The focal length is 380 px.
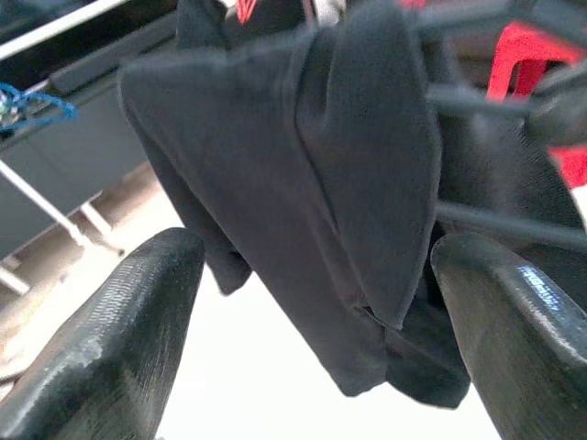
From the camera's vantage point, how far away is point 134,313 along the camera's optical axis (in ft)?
0.206

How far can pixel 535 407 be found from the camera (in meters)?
0.062

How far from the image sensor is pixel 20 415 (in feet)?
0.163

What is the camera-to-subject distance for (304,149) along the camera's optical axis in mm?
158

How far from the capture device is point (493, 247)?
83 mm

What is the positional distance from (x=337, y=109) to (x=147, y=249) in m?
0.085

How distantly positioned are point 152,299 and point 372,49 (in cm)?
10.9

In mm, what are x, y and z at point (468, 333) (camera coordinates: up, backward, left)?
(-25, -81, -37)

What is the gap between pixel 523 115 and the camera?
0.400 ft

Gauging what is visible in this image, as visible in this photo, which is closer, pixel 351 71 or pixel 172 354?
pixel 172 354

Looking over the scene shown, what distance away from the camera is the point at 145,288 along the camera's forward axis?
0.068 m

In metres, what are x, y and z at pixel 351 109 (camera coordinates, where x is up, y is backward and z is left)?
(0.039, -0.129, -0.018)

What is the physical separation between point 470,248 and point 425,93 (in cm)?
5.6

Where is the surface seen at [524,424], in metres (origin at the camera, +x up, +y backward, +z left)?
(-0.036, -0.064, -0.039)

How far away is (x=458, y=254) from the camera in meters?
0.089

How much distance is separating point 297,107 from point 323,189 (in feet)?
0.118

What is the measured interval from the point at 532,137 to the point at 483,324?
0.083 metres

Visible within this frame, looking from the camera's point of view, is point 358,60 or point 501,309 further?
point 358,60

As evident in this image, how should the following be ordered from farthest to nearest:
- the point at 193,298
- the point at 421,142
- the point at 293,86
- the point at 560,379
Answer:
the point at 293,86 > the point at 421,142 > the point at 193,298 > the point at 560,379

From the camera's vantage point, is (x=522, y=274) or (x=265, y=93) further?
(x=265, y=93)

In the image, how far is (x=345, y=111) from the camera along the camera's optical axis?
13.1 centimetres

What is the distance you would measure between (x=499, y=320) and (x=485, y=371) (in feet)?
0.039

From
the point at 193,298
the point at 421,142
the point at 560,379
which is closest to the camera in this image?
the point at 560,379
